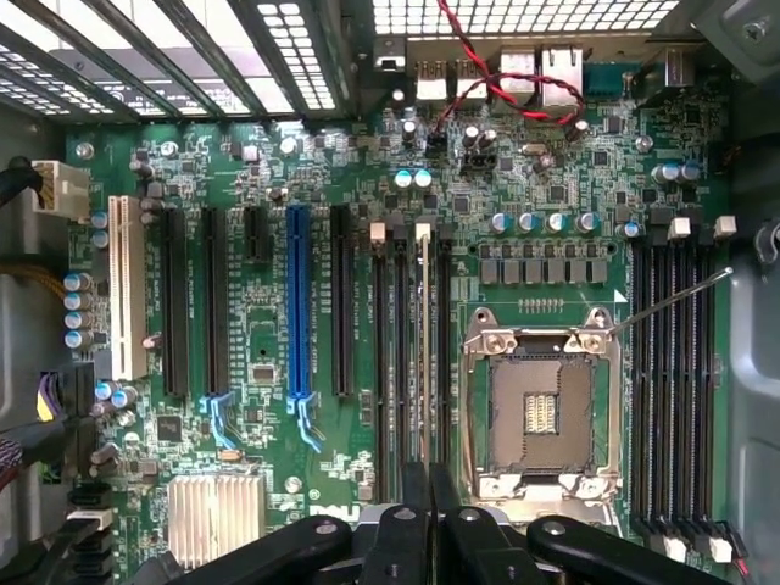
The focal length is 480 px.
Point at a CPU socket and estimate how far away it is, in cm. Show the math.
Position in the image: (536, 413)
Opposite edges: (460, 416), (620, 416)
Apparent size = 620 - 460 = 160 px
Real size: about 7.8 cm
Distance = focal length * real size / apparent size = 480 * 7.8 / 160 = 23.4 cm
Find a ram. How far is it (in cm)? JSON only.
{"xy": [422, 340], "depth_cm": 22.9}
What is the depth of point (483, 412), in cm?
23.2
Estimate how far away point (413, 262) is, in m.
0.231
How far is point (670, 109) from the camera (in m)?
0.227
